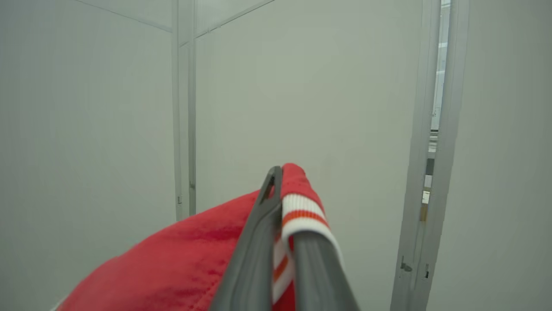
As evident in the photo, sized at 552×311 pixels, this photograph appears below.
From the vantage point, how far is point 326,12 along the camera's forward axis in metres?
0.516

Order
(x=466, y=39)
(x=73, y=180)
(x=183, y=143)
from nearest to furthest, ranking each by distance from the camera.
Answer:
(x=466, y=39) → (x=73, y=180) → (x=183, y=143)

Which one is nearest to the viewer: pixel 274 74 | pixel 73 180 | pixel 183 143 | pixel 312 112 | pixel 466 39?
pixel 466 39

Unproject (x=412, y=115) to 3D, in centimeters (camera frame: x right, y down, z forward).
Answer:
(27.7, -8.0, 42.6)

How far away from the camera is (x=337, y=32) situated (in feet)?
1.646

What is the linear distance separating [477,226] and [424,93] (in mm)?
267

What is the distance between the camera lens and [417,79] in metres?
0.413

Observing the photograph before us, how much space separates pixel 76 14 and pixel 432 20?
0.978 metres

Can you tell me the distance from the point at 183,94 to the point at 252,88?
36.6 cm

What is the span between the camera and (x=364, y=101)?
481 mm

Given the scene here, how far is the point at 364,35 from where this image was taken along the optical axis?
0.468 metres

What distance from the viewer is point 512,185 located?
34.6 centimetres

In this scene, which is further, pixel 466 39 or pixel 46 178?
pixel 46 178

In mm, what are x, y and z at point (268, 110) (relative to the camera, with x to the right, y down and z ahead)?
(-23, -135, 647)

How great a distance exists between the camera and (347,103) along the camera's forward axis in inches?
19.84

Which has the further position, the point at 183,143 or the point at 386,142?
the point at 183,143

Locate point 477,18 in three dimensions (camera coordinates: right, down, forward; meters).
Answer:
(0.351, -0.238, 0.350)

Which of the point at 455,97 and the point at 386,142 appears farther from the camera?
the point at 386,142

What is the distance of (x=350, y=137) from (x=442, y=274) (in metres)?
0.337

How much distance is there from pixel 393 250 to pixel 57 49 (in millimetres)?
1096

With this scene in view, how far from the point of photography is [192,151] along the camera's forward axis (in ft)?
2.995

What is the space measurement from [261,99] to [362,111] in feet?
1.012

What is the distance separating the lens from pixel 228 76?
739 millimetres
